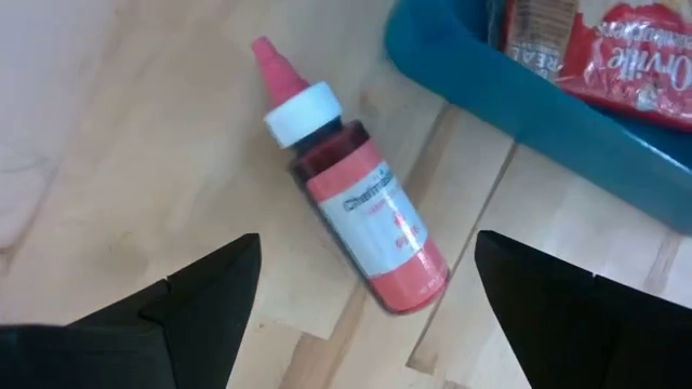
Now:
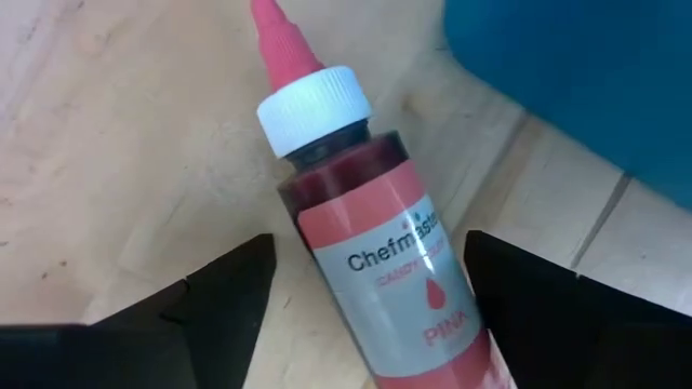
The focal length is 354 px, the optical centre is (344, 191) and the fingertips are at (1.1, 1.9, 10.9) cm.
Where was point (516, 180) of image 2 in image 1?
[443, 150]
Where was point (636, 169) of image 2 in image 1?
[520, 137]
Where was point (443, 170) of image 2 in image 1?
[393, 143]
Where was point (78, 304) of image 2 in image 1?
[137, 266]
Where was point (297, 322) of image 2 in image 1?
[304, 259]
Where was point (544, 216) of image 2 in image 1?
[463, 174]
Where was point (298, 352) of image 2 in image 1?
[307, 279]
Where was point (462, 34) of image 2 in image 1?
[399, 49]
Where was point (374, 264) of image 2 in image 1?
[359, 205]
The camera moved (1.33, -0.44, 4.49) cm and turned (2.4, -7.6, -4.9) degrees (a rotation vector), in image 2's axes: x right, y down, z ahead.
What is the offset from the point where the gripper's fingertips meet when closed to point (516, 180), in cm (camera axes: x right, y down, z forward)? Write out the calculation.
In image 1: (443, 150)
Lens distortion: small
With the camera's turn undone = (443, 150) rotated by (-2.4, 7.6, 4.9) degrees = (498, 174)
Parallax in x = 498 − 516 = -18 px
Pixels from centre = 498 − 344 = 154 px
Depth = (focal length × move right − pixels from centre × move ahead) / parallax = (354 × 1.33 − 154 × 4.49) / (-18) = (470.82 − 691.46) / (-18) = -220.64 / (-18) = 12.3 cm
Right of the camera = (x − centre x) × depth / focal length = (516 − 344) × 12.3 / 354 = 6.0 cm
Down from the camera = (y − centre y) × depth / focal length = (180 − 191) × 12.3 / 354 = -0.4 cm
From the fingertips = (right, down, depth) − fingertips = (6.0, -0.4, 12.3) − (1.1, 1.9, 10.9) = (4.9, -2.3, 1.4) cm
Is that point where the fingertips would close? no
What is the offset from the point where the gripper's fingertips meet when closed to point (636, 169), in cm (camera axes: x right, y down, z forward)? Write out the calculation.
In image 1: (520, 137)
Lens distortion: small
With the camera's turn undone = (520, 137) rotated by (-2.4, 7.6, 4.9) degrees = (586, 167)
Parallax in x = 586 − 636 = -50 px
Pixels from centre = 586 − 344 = 242 px
Depth = (focal length × move right − pixels from centre × move ahead) / parallax = (354 × 1.33 − 242 × 4.49) / (-50) = (470.82 − 1086.58) / (-50) = -615.76 / (-50) = 12.3 cm
Right of the camera ≈ 10.3 cm
Down from the camera ≈ -0.8 cm
From the fingertips = (right, down, depth) − fingertips = (10.3, -0.8, 12.3) − (1.1, 1.9, 10.9) = (9.2, -2.7, 1.4) cm
Is that point where the fingertips would close? no
